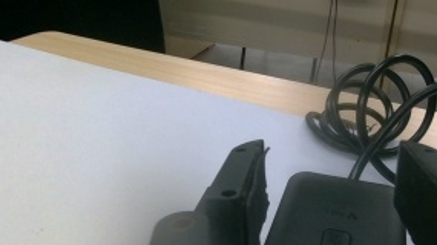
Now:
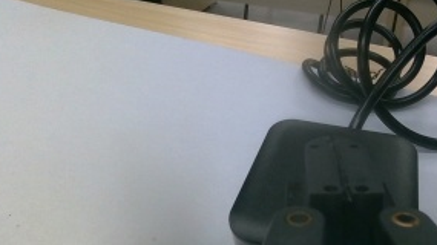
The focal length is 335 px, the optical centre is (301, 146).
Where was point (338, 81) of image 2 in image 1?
[337, 133]
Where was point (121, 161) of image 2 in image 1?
[152, 203]
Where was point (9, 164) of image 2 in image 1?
[54, 205]
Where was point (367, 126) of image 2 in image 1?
[364, 175]
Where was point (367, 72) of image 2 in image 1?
[364, 127]
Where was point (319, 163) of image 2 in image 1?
[330, 209]
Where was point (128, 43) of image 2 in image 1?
[150, 95]
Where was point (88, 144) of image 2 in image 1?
[121, 187]
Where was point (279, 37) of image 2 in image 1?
[283, 89]
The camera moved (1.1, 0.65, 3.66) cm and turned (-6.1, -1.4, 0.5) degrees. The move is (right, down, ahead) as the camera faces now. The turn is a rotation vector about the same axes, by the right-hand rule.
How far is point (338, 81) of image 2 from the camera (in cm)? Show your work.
Match in image 1: (337, 133)
Lens distortion: small
Corrected for the turn = (337, 133) rotated by (6.1, 1.4, -0.5) degrees = (345, 97)
Disparity in y = 97 - 81 = 16 px
Pixels from centre = 97 - 146 = -49 px
Depth = (focal length × move down - pixels from centre × move ahead) / disparity = (335 × 0.65 - (-49) × 3.66) / 16 = (217.75 - (-179.34)) / 16 = 397.09 / 16 = 24.8 cm
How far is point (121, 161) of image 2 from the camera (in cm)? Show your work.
Match in image 1: (152, 203)
Lens distortion: small
Corrected for the turn = (152, 203) rotated by (6.1, 1.4, -0.5) degrees = (164, 168)
Disparity in x = 164 - 121 = 43 px
Pixels from centre = 164 - 301 = -137 px
Depth = (focal length × move right - pixels from centre × move ahead) / disparity = (335 × 1.1 - (-137) × 3.66) / 43 = (368.5 - (-501.42)) / 43 = 869.92 / 43 = 20.2 cm
